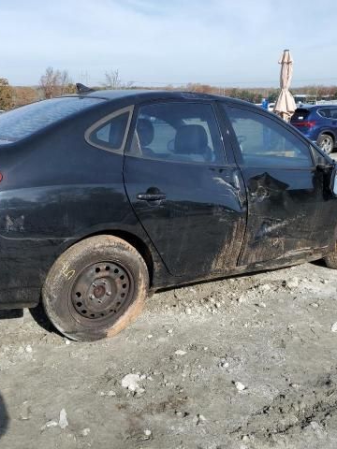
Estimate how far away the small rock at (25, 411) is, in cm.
277.5
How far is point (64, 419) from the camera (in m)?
2.709
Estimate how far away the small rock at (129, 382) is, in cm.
306.8
